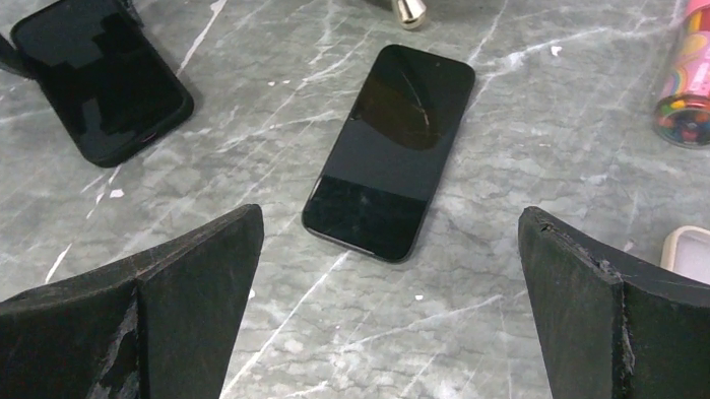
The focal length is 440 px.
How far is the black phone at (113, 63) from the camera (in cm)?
28.8
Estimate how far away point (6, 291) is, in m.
0.252
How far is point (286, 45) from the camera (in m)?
0.329
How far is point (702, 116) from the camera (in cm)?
26.0
